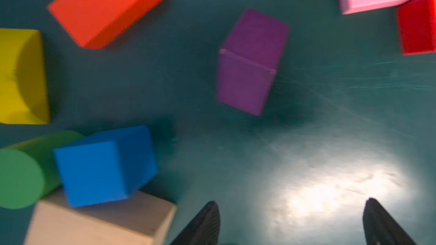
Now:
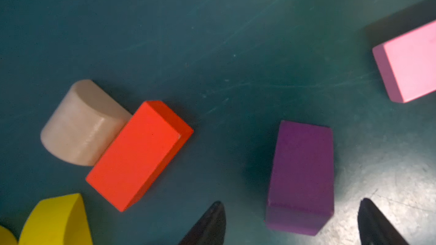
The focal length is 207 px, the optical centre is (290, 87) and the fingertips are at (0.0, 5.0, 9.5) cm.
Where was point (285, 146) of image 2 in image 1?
[247, 23]
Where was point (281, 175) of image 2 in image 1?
[238, 36]
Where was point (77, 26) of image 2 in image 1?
out of view
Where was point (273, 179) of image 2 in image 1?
[231, 37]
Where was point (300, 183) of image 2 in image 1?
[254, 46]
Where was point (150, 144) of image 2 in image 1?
out of view
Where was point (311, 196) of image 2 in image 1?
[261, 56]
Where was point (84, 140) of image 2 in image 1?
out of view
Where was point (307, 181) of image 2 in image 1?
[260, 46]
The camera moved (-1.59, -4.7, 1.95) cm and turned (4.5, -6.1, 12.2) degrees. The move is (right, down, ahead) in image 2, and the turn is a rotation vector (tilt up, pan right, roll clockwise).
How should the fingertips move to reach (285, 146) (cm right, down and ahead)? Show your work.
Match in image 1: (247, 23)
Lens distortion: small, but non-square pixels can throw off triangulation
Estimated depth ≈ 10.0 cm
Right of the camera ≈ -0.2 cm
Down from the camera ≈ 2.6 cm
Offset = (right, down, depth) - fingertips = (-0.2, 2.6, 10.0) - (0.0, 5.0, 9.5) = (-0.2, -2.4, 0.5) cm
Is that point where the fingertips would close? no
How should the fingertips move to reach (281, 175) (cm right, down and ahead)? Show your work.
Match in image 1: (238, 36)
Lens distortion: small, but non-square pixels can throw off triangulation
Estimated depth ≈ 9.3 cm
Right of the camera ≈ -0.4 cm
Down from the camera ≈ 3.7 cm
Offset = (right, down, depth) - fingertips = (-0.4, 3.7, 9.3) - (0.0, 5.0, 9.5) = (-0.4, -1.3, -0.2) cm
Is that point where the fingertips would close? maybe
